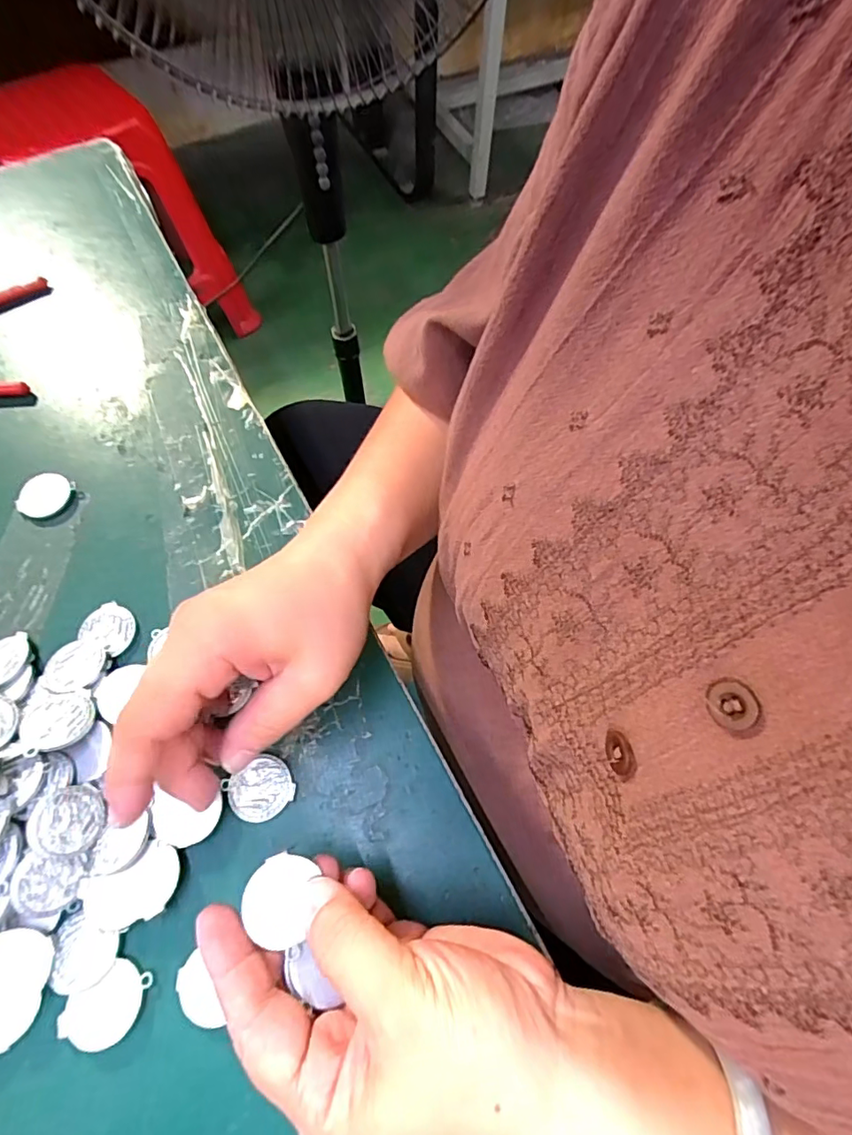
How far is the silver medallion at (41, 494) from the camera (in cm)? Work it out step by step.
Edges: (16, 498), (73, 498)
Actual size ≈ 3.5 cm
Size in the image = 73 - 16 = 57 px
Focal length ≈ 530 px
Distance from the camera = focal length * actual size / size in the image = 530 * 3.5 / 57 = 32.5 cm
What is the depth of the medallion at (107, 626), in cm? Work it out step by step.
Edges: (88, 615), (133, 642)
Actual size ≈ 2.8 cm
Size in the image = sqrt((133 - 88)^2 + (642 - 615)^2) = 52 px
Distance from the camera = focal length * actual size / size in the image = 530 * 2.8 / 52 = 28.5 cm
